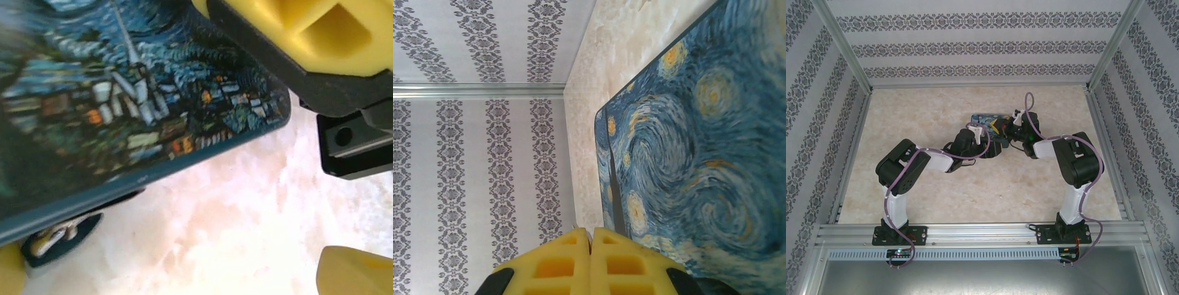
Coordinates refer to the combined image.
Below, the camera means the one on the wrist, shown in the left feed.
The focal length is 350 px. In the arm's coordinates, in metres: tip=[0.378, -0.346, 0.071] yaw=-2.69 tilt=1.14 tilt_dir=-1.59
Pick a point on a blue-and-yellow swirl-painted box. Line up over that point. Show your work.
Blue-and-yellow swirl-painted box: pixel (67, 70)
Spot straight below the gripper: (69, 275)
Gap right in the picture ~ -0.047 m
Gap up in the picture ~ 0.026 m
Picture right, in the arm's axes = (cos(yaw), sin(yaw)) = (cos(-2.69), sin(-2.69)) = (-0.900, -0.436)
Picture up, in the arm's axes = (-sin(yaw), cos(yaw)) = (0.436, -0.900)
Move = gap right * picture right + gap up * picture up = -0.047 * (-0.900, -0.436) + 0.026 * (0.436, -0.900) = (0.054, -0.003) m
New position = tip + move = (0.378, -0.346) + (0.054, -0.003) = (0.432, -0.349) m
Distance to move = sqrt(0.054**2 + (-0.003)**2) = 0.054 m
Lined up before moving (within 0.02 m)? 0.054 >= 0.02, so no
